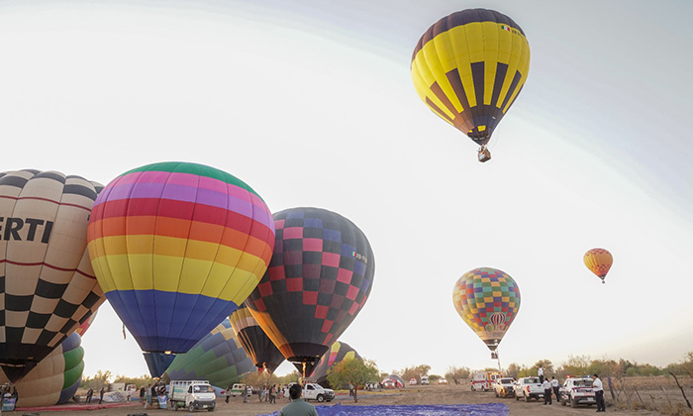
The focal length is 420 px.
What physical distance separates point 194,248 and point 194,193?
1.92m

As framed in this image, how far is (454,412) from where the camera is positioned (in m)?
13.9

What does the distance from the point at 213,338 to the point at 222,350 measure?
1.02 meters

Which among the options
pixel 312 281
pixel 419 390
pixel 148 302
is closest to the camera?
pixel 148 302

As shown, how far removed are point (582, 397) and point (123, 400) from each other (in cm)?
2632

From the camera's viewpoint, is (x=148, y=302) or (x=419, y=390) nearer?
(x=148, y=302)

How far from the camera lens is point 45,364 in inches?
738

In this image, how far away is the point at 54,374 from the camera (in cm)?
1916

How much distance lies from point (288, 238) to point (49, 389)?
12597 mm

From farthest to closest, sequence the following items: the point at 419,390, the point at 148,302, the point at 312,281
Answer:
the point at 419,390, the point at 312,281, the point at 148,302

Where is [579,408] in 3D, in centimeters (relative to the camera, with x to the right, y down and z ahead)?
(813, 699, 1470)

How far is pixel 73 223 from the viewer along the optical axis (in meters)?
15.6

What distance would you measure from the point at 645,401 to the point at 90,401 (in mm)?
27340

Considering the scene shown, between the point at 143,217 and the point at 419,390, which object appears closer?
the point at 143,217

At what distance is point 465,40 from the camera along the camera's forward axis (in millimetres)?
17906

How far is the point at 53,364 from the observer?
19109 mm

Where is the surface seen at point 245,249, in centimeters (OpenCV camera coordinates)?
(-367, 149, 1523)

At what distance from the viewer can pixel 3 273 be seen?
14.5 metres

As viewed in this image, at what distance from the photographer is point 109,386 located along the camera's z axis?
4050 cm

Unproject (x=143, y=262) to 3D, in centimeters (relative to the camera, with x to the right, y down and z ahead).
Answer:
(-663, 179, 1372)

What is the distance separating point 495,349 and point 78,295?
95.0 feet

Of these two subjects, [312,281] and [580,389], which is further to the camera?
[312,281]

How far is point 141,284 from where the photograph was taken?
13.8m
